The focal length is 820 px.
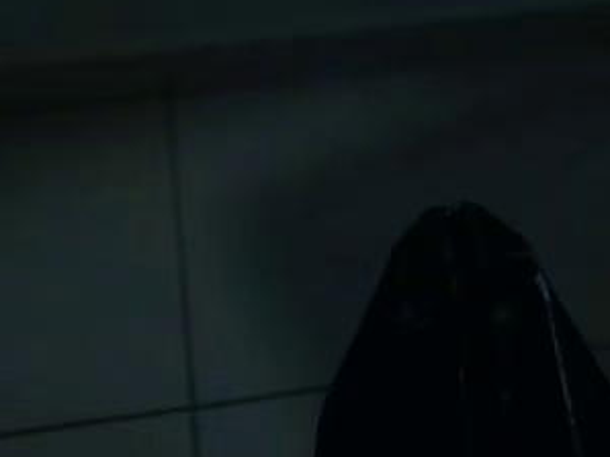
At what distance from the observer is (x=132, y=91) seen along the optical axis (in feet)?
2.496

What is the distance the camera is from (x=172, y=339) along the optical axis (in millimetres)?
707

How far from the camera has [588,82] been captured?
0.767 meters

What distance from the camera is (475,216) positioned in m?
0.093

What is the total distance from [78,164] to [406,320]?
28.29 inches

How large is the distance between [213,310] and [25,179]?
0.692ft

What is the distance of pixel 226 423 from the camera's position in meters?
0.688

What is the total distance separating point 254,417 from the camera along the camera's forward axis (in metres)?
0.688

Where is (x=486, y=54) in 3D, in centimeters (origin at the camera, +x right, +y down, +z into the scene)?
(17.5, -16.7, 78.4)

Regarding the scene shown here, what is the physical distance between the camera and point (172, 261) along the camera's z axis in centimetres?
73.4

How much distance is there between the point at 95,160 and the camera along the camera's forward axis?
2.518 feet

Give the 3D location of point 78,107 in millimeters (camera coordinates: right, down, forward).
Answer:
(-203, -110, 774)

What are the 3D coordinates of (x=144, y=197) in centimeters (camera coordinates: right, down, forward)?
(-13.9, -2.8, 75.4)

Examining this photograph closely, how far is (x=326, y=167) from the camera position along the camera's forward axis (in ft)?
2.499
